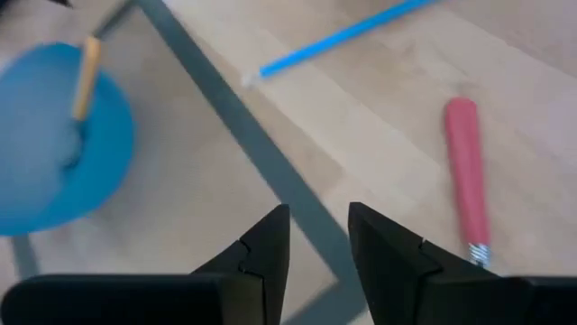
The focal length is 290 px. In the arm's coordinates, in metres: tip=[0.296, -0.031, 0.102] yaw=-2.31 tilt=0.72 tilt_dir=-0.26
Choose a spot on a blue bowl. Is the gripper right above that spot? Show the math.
Blue bowl: pixel (41, 76)
Where the gripper would land: (361, 227)
Offset right in the image ≈ -0.295 m
Offset up in the image ≈ 0.148 m
Image right, in the arm's axes = (cos(yaw), sin(yaw)) = (cos(-2.31), sin(-2.31)) = (-0.674, -0.739)
Image up, in the arm's axes = (-sin(yaw), cos(yaw)) = (0.739, -0.674)
Move = offset right × image right + offset up × image up = -0.295 × (-0.674, -0.739) + 0.148 × (0.739, -0.674) = (0.308, 0.118) m
Target = tip + move = (0.296, -0.031) + (0.308, 0.118) = (0.604, 0.087) m
Distance to move = √(0.308² + 0.118²) = 0.330 m
Lined up (within 0.02 m)? 0.330 ≥ 0.02, so no
